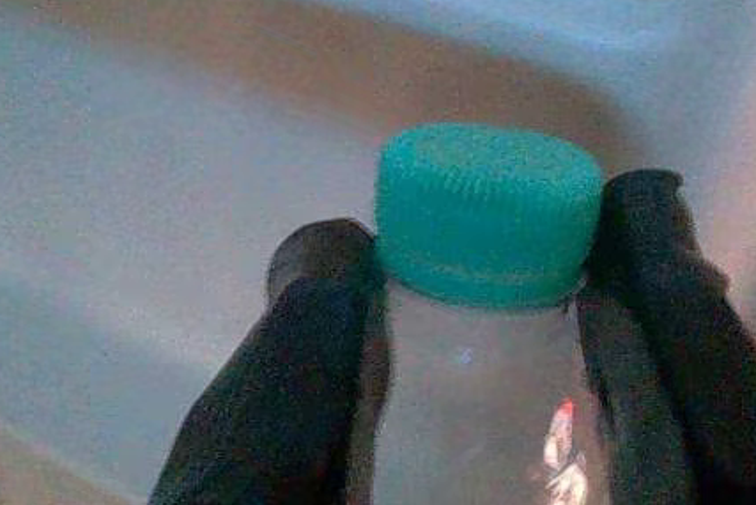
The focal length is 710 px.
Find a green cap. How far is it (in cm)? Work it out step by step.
Location: (487, 211)
Edges: (376, 204), (593, 228)
Size in the image = √((593 − 376)² + (228 − 204)²) = 218 px
True size ≈ 2.8 cm
Depth = focal length × true size ÷ size in the image = 710 × 2.8 ÷ 218 = 9.1 cm
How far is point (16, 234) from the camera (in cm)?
30.9
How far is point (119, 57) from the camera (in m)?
0.231
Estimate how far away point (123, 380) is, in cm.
27.8
